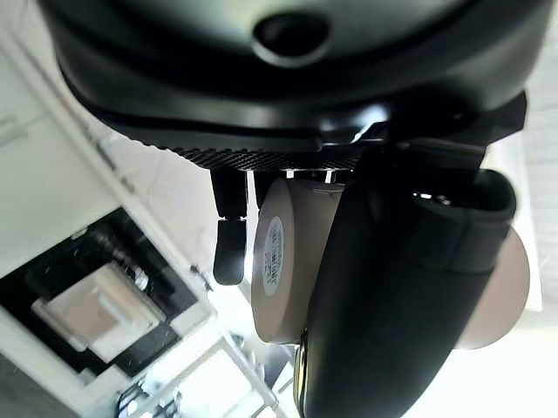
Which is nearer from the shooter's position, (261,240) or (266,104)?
(266,104)

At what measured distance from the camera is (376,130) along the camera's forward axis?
0.198 feet

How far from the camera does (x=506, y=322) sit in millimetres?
98

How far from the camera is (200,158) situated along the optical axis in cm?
8.5

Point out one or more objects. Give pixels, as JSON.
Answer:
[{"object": "cup", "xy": [292, 261]}]

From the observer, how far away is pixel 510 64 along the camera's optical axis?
4.6 cm

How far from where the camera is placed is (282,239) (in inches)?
3.65

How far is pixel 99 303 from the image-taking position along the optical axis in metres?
1.09

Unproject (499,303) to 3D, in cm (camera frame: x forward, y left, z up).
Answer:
(9.4, -7.4, -3.0)

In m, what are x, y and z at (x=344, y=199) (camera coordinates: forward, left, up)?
(0.070, -0.014, 0.005)

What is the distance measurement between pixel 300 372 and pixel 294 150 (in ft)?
0.24

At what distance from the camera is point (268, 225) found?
107mm

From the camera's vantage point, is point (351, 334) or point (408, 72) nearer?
point (408, 72)

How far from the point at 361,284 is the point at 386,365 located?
0.086ft

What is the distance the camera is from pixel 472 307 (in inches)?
2.56

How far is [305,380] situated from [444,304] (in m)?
0.05

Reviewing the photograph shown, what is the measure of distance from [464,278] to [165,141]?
0.08 m

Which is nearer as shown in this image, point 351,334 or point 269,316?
point 351,334
